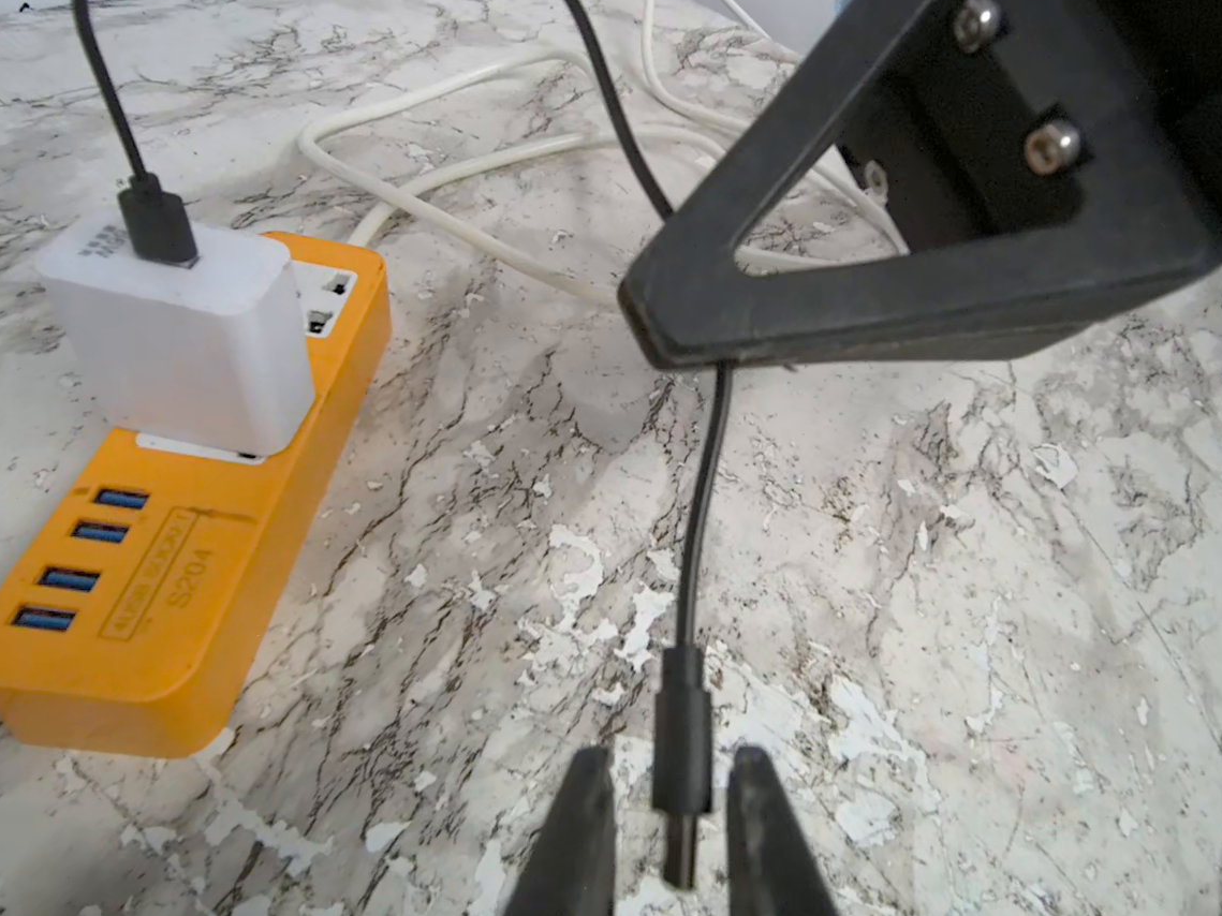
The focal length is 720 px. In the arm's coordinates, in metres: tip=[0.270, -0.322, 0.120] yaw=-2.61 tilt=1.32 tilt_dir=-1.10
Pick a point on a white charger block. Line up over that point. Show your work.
White charger block: at (189, 340)
Where the gripper would land: (656, 781)
Error right in the image ≈ -0.109 m
Error up in the image ≈ 0.097 m
Image right, in the arm's axes = (cos(yaw), sin(yaw)) = (cos(-2.61), sin(-2.61)) = (-0.862, -0.507)
Image up, in the arm's axes = (-sin(yaw), cos(yaw)) = (0.507, -0.862)
Move = error right × image right + error up × image up = -0.109 × (-0.862, -0.507) + 0.097 × (0.507, -0.862) = (0.143, -0.028) m
New position = tip + move = (0.270, -0.322) + (0.143, -0.028) = (0.413, -0.350) m
Distance to move = √(0.143² + (-0.028)²) = 0.146 m
Lined up already (within 0.02 m)? 0.146 ≥ 0.02, so no
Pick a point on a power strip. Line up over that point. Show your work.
Power strip: at (109, 644)
Where the gripper would land: (656, 781)
Error right in the image ≈ -0.111 m
Error up in the image ≈ 0.046 m
Image right, in the arm's axes = (cos(yaw), sin(yaw)) = (cos(-2.61), sin(-2.61)) = (-0.862, -0.507)
Image up, in the arm's axes = (-sin(yaw), cos(yaw)) = (0.507, -0.862)
Move = error right × image right + error up × image up = -0.111 × (-0.862, -0.507) + 0.046 × (0.507, -0.862) = (0.119, 0.017) m
New position = tip + move = (0.270, -0.322) + (0.119, 0.017) = (0.389, -0.305) m
Distance to move = √(0.119² + 0.017²) = 0.120 m
Lined up already (within 0.02 m)? 0.120 ≥ 0.02, so no
